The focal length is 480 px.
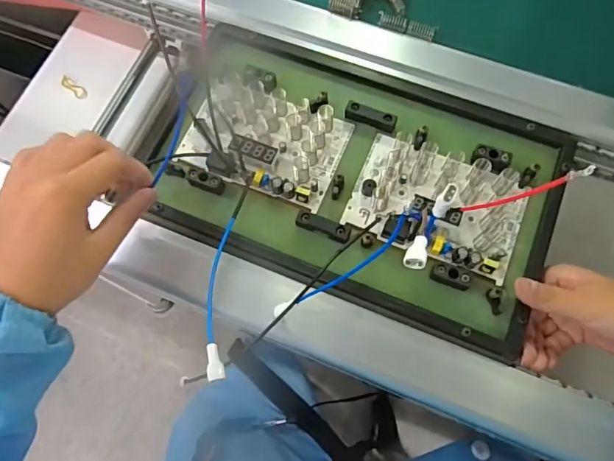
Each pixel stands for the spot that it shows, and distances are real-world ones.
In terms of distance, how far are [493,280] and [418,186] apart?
96mm

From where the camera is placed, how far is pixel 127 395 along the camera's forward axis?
110.5 cm

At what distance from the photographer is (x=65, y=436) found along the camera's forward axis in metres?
1.070

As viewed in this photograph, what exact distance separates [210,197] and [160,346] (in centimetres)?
82.8

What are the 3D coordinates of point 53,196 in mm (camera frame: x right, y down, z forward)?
(-146, -19, 278)

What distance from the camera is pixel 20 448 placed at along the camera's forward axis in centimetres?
31.8

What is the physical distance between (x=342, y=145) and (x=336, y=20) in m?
0.129

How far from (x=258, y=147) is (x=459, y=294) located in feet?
0.662

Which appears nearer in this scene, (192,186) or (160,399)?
(192,186)

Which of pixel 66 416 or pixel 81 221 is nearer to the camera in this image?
pixel 81 221

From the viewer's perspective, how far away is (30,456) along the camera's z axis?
1.043m

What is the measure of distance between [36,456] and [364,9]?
44.08 inches

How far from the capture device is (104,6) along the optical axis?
0.508 m

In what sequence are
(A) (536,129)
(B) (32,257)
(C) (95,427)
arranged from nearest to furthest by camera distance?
(B) (32,257) < (A) (536,129) < (C) (95,427)

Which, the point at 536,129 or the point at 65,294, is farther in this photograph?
the point at 536,129

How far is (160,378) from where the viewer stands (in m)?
1.114

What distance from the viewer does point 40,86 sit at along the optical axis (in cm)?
57.6

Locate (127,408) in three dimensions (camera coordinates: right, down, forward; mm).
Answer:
(-408, 405, 1097)

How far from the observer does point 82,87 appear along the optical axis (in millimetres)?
578

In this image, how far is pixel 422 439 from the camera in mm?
534

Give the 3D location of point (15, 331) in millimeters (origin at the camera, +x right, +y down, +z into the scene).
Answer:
(-161, 56, 267)

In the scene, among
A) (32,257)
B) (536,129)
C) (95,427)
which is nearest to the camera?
(32,257)

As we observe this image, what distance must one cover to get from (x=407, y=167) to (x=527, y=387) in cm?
19.3
